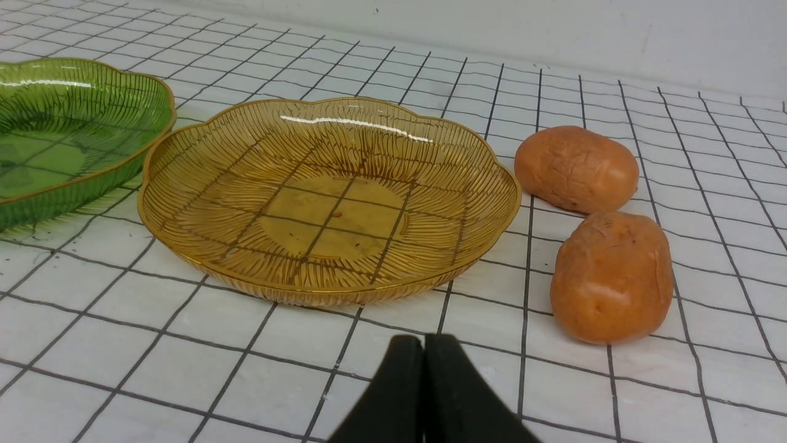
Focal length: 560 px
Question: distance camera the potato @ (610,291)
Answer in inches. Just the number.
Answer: 11.3

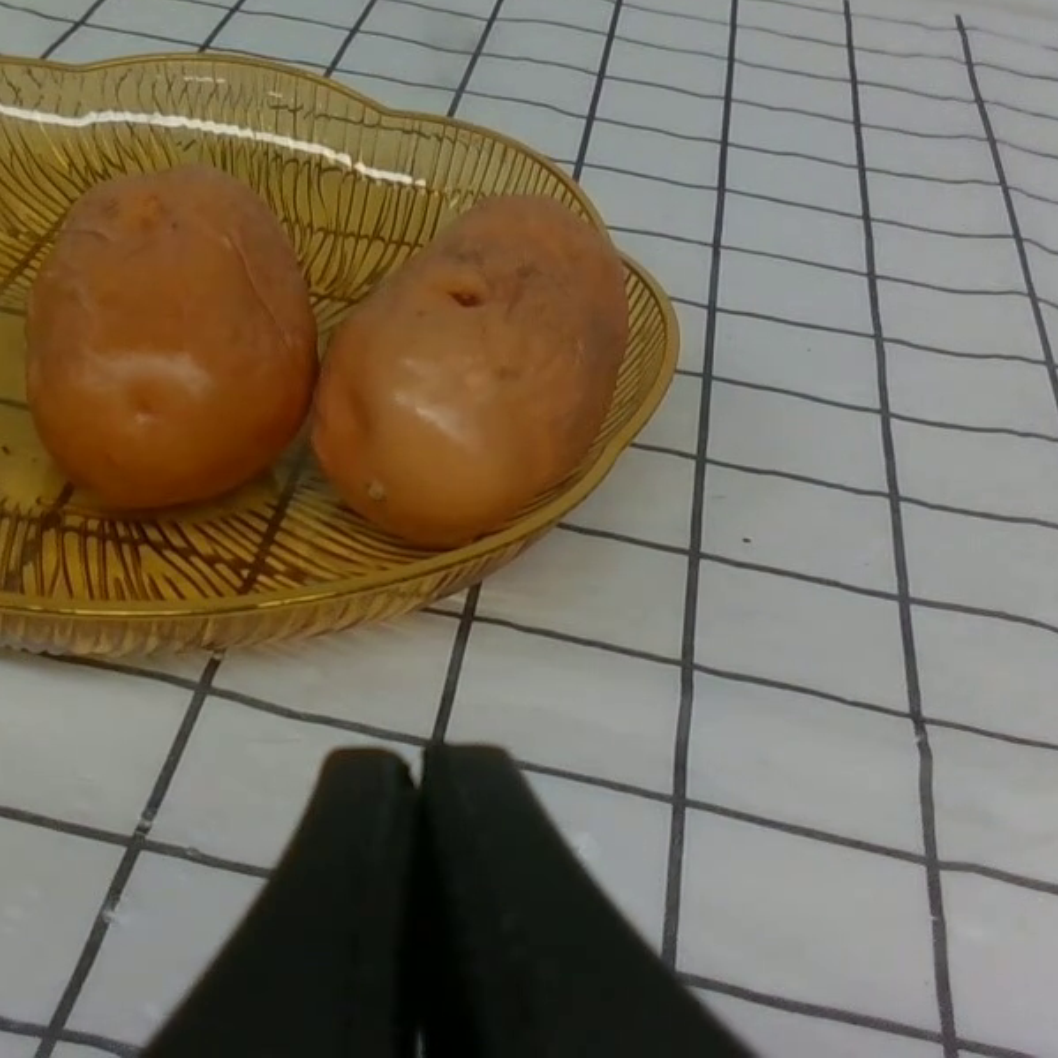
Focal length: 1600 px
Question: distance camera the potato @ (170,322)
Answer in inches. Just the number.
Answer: 12.9

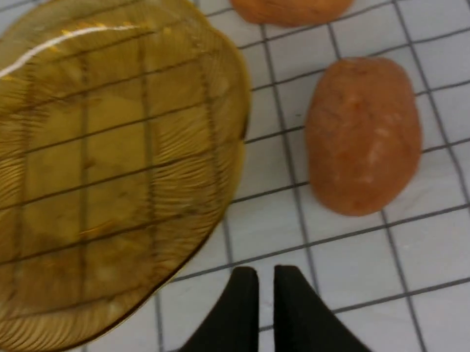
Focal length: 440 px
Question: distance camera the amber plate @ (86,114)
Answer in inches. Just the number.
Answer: 13.3

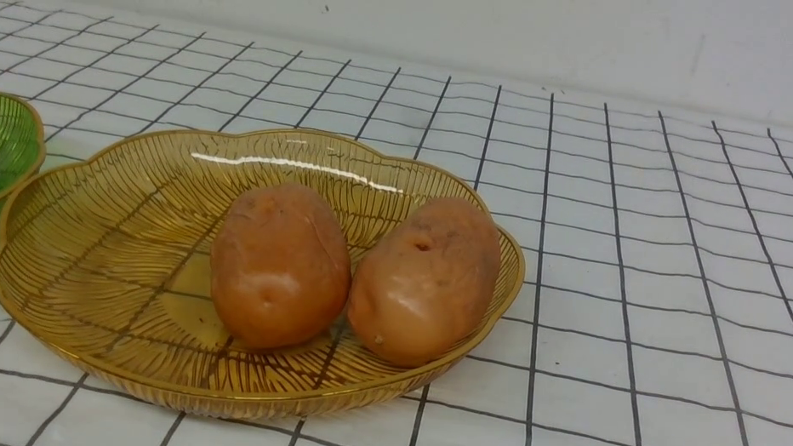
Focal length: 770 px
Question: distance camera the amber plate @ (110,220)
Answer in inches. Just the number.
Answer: 16.8

